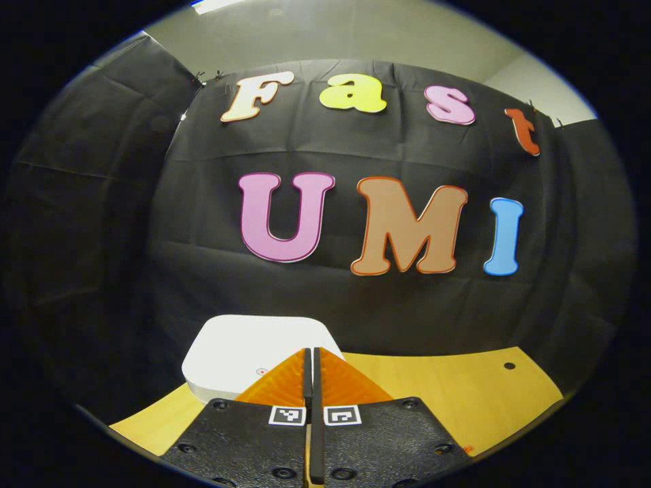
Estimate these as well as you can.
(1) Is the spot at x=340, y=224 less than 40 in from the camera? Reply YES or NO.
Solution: YES
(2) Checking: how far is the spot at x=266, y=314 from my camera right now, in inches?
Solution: 25.7 in
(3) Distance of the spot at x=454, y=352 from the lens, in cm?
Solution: 57.6 cm
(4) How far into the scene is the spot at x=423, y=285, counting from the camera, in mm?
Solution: 568 mm
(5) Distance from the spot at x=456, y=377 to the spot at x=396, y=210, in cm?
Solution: 60.9 cm
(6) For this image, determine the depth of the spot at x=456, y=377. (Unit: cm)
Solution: 43.8 cm
